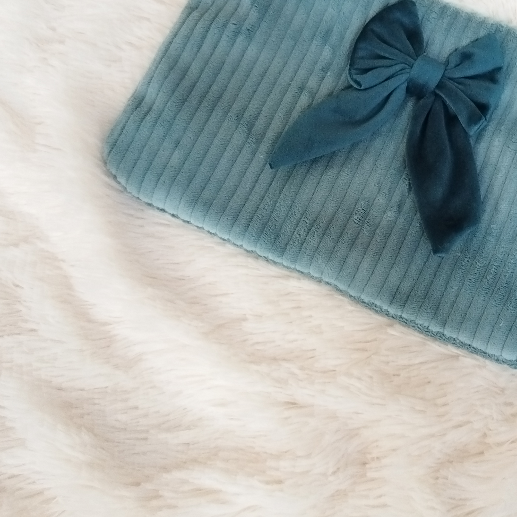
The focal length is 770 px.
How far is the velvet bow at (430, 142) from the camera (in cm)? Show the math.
Edge pixels: (270, 165), (496, 37)
Actual size ≈ 14.8 cm
Apparent size = sqrt((496 - 270)^2 + (165 - 37)^2) = 260 px
Depth = focal length * actual size / apparent size = 770 * 14.8 / 260 = 43.8 cm
